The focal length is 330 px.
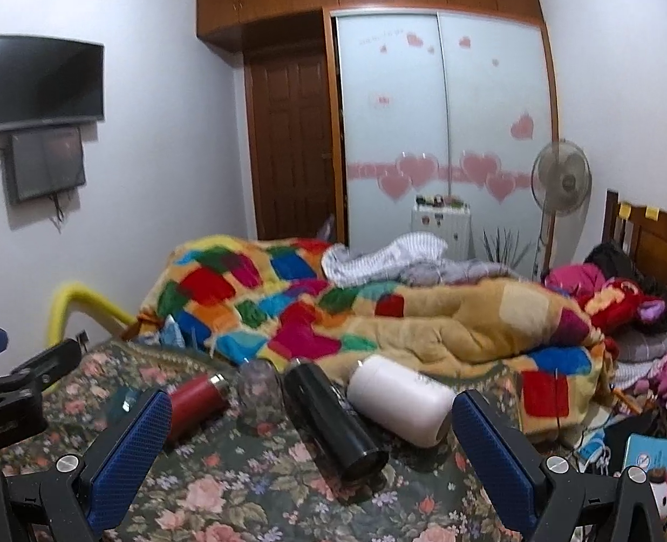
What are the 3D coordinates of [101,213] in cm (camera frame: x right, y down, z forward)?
(-115.5, -31.8, 137.1)

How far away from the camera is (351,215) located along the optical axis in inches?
90.99

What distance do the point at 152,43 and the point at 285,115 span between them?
1388 millimetres

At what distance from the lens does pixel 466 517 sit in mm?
271

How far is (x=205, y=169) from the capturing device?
236.8 centimetres

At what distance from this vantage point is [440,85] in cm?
188.2

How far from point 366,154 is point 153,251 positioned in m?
1.50

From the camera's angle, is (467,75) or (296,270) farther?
(467,75)

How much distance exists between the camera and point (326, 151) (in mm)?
2764

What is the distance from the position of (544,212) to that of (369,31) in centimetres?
161.5

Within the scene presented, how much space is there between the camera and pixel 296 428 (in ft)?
1.38

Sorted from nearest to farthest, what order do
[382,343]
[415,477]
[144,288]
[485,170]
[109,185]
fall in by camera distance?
[415,477] < [382,343] < [109,185] < [144,288] < [485,170]

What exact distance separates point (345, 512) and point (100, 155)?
70.56 inches

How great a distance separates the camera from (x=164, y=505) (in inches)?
11.42

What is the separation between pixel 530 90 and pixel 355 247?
5.667 feet

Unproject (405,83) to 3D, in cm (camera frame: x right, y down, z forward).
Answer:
(48.9, -124.8, 193.1)

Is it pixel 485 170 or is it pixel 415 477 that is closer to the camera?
pixel 415 477

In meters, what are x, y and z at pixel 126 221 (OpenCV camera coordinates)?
(-1.124, -0.295, 1.566)

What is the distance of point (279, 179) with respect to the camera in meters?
2.94

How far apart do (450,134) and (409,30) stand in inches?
30.92

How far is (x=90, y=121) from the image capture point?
3.804 ft

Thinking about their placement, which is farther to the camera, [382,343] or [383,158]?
[383,158]

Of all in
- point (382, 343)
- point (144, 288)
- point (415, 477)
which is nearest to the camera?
point (415, 477)
